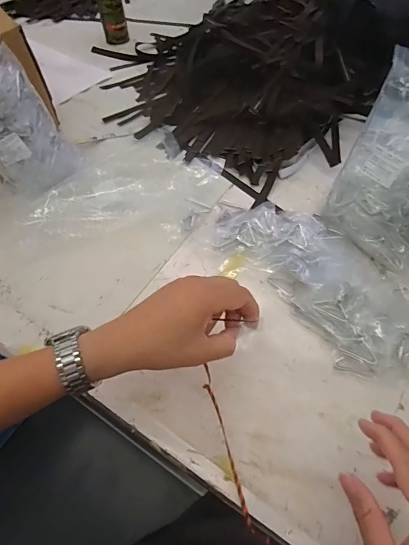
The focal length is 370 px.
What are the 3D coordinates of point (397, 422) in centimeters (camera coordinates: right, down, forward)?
(17.9, 13.8, 35.0)

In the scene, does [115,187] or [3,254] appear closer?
[3,254]

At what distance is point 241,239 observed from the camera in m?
0.565

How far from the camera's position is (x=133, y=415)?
44.1cm

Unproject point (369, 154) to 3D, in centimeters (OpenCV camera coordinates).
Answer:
(22.3, -16.0, 49.3)

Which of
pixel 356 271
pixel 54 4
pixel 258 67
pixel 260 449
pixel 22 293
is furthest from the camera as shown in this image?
pixel 54 4

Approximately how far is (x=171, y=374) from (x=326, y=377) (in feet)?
0.611

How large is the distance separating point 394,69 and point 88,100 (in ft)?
2.113

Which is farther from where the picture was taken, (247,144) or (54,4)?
(54,4)

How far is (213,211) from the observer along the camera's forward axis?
621 millimetres

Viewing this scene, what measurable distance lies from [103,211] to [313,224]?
1.113 feet

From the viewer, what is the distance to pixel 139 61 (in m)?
0.931

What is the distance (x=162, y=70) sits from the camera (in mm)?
878

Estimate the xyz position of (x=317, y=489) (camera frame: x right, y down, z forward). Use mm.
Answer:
(115, 219, 387)

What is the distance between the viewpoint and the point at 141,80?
876 mm

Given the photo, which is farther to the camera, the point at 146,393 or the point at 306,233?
the point at 306,233

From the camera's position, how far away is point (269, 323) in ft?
1.622

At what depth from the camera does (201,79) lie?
0.795 meters

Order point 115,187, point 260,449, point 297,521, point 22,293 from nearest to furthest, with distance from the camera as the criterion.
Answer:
point 297,521, point 260,449, point 22,293, point 115,187

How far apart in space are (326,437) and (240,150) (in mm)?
489

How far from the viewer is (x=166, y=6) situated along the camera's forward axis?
3.899 ft

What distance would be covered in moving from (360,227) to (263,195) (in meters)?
0.179

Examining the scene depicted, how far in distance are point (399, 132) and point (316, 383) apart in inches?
13.70
